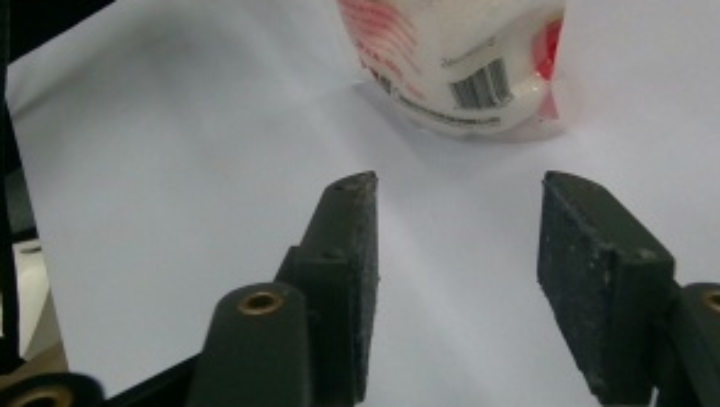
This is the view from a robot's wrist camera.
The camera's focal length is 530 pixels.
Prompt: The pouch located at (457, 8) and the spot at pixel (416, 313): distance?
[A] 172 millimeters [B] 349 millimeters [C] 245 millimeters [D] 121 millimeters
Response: D

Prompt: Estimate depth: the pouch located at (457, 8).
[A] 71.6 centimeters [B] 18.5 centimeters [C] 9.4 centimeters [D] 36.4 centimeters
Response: B

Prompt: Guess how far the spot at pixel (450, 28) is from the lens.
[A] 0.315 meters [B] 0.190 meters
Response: B

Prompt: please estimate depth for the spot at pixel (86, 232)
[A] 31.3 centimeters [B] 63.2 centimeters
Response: A

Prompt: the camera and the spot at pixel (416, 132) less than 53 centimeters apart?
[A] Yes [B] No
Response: A

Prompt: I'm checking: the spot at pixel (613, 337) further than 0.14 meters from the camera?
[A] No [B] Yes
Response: A

